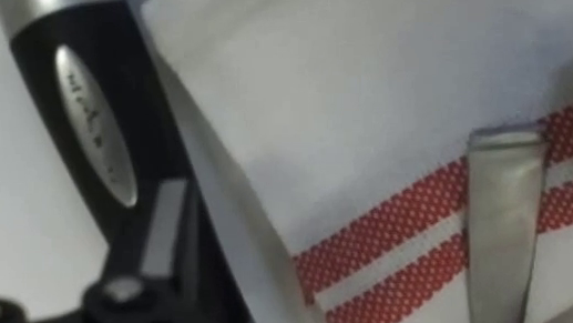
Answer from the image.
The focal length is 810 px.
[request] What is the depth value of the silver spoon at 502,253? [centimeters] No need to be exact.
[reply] Depth: 17 centimeters.
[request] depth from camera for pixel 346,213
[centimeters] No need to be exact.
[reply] Looks like 18 centimeters.
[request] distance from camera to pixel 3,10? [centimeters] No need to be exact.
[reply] It's about 17 centimeters away.
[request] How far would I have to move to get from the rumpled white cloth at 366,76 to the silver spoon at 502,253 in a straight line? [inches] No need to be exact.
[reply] Just about 2 inches.
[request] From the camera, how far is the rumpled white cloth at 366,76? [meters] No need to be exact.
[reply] Its depth is about 0.17 meters.
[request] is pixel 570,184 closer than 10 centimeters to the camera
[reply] no
